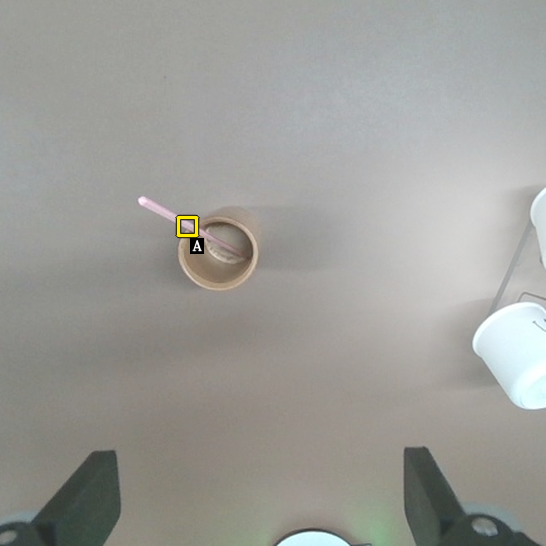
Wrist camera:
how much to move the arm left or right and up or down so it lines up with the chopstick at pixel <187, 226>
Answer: left by 92mm, then up by 73mm
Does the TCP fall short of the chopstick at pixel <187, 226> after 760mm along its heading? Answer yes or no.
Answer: no
